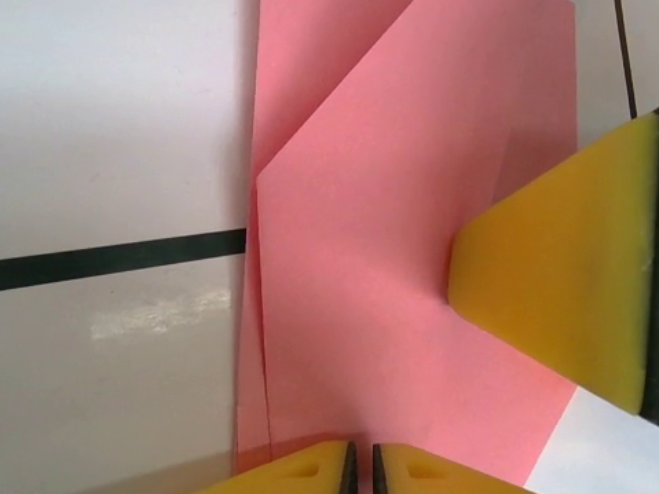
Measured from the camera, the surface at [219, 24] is 92 millimeters away.
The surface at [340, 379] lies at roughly 97 millimeters from the camera.
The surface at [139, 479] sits 79 millimeters from the camera.
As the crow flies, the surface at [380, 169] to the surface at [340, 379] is 40 millimeters.
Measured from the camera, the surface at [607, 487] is 138 millimeters away.
